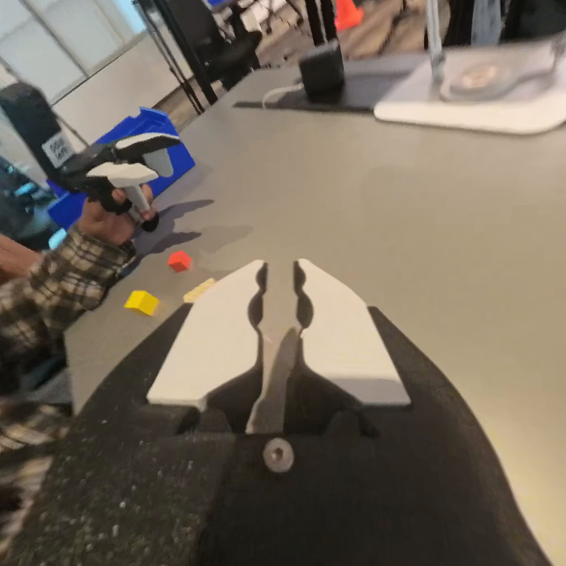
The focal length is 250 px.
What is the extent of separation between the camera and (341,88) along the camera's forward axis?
19.14 inches

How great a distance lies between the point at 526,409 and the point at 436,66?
0.454 meters

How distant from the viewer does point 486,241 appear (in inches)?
8.99

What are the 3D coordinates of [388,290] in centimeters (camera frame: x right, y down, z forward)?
(9.9, 0.7, 23.7)

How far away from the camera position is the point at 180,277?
36.2 centimetres

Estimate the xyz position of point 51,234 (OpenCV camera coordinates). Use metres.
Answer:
(-1.606, -0.340, 1.725)

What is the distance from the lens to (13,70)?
10.477 ft

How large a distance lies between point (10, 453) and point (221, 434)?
1.268ft

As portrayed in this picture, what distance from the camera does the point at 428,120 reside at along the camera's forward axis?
0.337m

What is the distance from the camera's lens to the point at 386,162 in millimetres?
330

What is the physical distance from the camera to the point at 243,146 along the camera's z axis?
51.5cm

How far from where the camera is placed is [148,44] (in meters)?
3.896

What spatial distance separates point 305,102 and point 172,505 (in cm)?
62.3

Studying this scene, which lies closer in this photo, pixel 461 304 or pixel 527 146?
pixel 461 304

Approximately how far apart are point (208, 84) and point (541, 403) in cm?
152.2

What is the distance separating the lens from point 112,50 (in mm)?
3723

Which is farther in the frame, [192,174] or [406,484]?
[192,174]

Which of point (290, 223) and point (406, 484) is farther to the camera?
point (290, 223)

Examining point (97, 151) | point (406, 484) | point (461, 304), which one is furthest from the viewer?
point (97, 151)

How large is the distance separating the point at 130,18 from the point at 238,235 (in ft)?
18.311

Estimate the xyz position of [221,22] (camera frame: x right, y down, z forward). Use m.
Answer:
(-0.765, -3.204, 3.066)

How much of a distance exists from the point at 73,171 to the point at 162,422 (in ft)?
1.241

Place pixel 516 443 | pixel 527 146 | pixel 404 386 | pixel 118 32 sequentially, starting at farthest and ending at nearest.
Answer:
pixel 118 32
pixel 527 146
pixel 516 443
pixel 404 386
